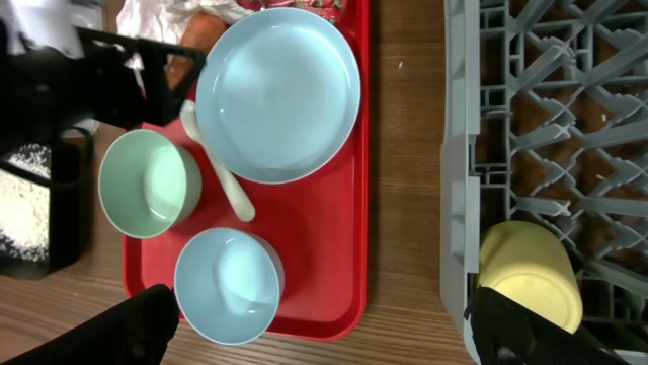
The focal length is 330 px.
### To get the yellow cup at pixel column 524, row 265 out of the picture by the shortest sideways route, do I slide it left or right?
right

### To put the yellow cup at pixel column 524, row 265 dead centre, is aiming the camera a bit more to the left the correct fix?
no

